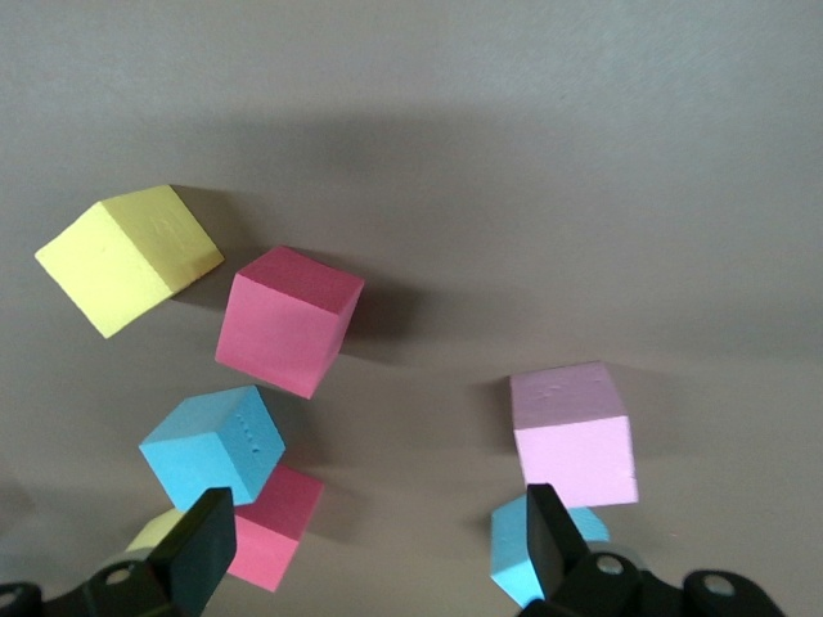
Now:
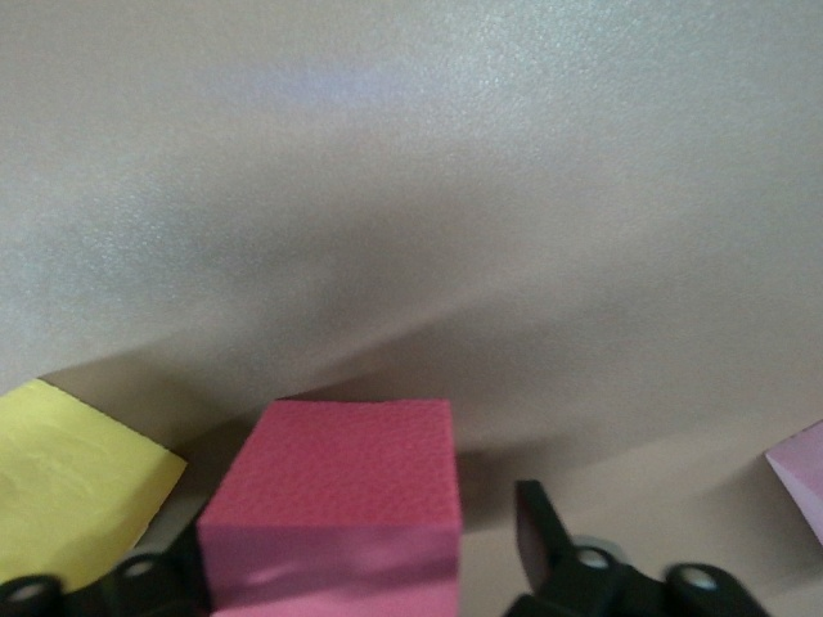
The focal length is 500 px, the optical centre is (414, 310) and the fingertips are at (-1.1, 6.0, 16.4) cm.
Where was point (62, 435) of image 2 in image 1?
[175, 217]
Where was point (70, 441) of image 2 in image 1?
[178, 222]
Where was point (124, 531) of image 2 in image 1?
[192, 273]
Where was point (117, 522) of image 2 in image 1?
[191, 268]
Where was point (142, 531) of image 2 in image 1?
[199, 276]
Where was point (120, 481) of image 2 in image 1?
[194, 251]
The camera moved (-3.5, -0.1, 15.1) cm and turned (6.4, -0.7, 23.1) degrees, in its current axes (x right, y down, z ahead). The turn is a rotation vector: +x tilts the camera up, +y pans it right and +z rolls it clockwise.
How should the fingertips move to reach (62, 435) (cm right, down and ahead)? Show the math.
Same point in image 1: (175, 217)
Lens distortion: small
With the camera's turn undone = (175, 217) rotated by (-6.4, 0.7, -23.1) degrees = (177, 371)
Shift in x = 177 - 62 = 115 px
Pixels from centre = 177 - 414 = -237 px
Depth = (focal length · move right - pixels from centre · move ahead) / shift = (500 · (-3.5) - (-237) · 15.1) / 115 = (-1750 - (-3578.7)) / 115 = 1828.7 / 115 = 15.9 cm
Right of the camera ≈ -11.4 cm
Down from the camera ≈ 4.0 cm
From the fingertips = (right, down, depth) - fingertips = (-11.4, 4.0, 15.9) - (-1.1, 6.0, 16.4) = (-10.3, -2.0, -0.5) cm
Between the fingers? no
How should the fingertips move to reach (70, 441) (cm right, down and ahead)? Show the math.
Same point in image 1: (178, 222)
Lens distortion: small
With the camera's turn undone = (178, 222) rotated by (-6.4, 0.7, -23.1) degrees = (182, 375)
Shift in x = 182 - 70 = 112 px
Pixels from centre = 182 - 414 = -232 px
Depth = (focal length · move right - pixels from centre · move ahead) / shift = (500 · (-3.5) - (-232) · 15.1) / 112 = (-1750 - (-3503.2)) / 112 = 1753.2 / 112 = 15.7 cm
Right of the camera ≈ -11.0 cm
Down from the camera ≈ 4.2 cm
From the fingertips = (right, down, depth) - fingertips = (-11.0, 4.2, 15.7) - (-1.1, 6.0, 16.4) = (-9.9, -1.8, -0.7) cm
Between the fingers? no
